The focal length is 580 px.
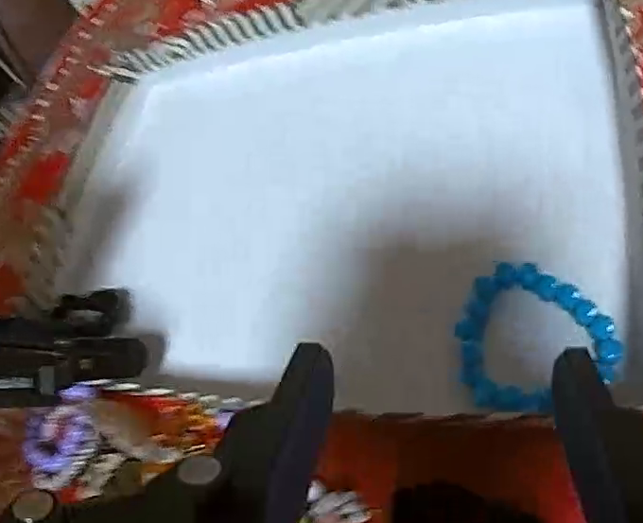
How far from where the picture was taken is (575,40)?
0.851 ft

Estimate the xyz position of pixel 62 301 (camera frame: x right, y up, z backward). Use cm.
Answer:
(-15.5, -2.6, -32.1)

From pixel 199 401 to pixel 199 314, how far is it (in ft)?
0.18

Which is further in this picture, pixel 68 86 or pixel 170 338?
pixel 68 86

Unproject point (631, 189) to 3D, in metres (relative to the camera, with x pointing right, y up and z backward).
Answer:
(0.124, 0.028, -0.208)

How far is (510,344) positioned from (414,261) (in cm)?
5.8

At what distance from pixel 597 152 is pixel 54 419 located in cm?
31.4

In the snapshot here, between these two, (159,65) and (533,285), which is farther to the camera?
(159,65)

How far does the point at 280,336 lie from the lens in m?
0.26

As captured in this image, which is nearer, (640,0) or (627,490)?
(627,490)

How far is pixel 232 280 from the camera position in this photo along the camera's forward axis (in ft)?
0.95

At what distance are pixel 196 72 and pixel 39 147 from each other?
190 millimetres

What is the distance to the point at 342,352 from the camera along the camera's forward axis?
0.24 metres

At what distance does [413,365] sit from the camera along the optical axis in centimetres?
22.6

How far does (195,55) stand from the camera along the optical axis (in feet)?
1.23

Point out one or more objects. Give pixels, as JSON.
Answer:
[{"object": "purple bead bracelet", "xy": [61, 436]}, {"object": "blue bead bracelet", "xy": [539, 337]}]

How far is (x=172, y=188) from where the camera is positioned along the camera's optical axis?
0.34m

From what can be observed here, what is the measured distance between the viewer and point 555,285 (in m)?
0.21
